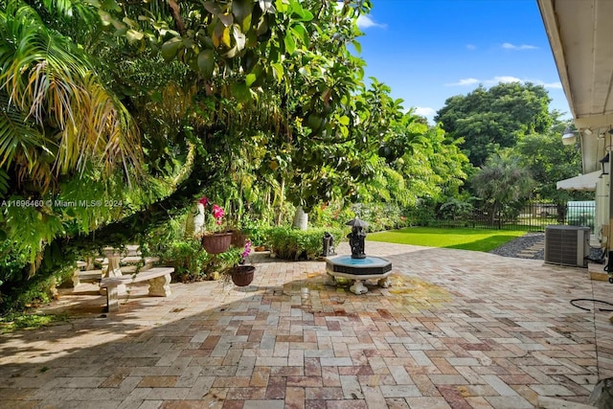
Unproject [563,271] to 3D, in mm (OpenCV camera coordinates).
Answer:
(6061, 1580, 7695)

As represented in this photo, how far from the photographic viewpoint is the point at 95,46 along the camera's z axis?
2342mm

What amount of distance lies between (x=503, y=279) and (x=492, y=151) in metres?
23.0

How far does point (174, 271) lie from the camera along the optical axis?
6.92 m

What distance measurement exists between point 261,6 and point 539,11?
2.84m

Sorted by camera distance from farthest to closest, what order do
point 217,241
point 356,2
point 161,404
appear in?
point 217,241 → point 356,2 → point 161,404

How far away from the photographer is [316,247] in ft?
31.3

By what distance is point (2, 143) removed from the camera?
1485 mm

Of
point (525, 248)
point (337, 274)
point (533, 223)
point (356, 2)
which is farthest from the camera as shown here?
point (533, 223)

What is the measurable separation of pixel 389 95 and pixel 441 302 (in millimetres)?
3618

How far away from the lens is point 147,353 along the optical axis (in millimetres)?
3486

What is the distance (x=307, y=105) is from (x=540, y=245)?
1296 centimetres

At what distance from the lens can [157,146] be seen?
306 cm

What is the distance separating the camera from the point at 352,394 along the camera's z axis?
2721mm

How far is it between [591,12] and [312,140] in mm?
2664

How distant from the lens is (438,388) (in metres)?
2.82

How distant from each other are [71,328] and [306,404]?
3516 millimetres

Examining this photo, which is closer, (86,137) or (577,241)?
(86,137)

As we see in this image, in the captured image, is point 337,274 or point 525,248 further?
point 525,248

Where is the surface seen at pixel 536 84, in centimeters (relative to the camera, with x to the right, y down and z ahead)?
(2268, -1179, 3216)

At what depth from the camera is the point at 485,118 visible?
1129 inches

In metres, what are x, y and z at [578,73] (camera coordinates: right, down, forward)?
(3.48, -1.68, 4.19)
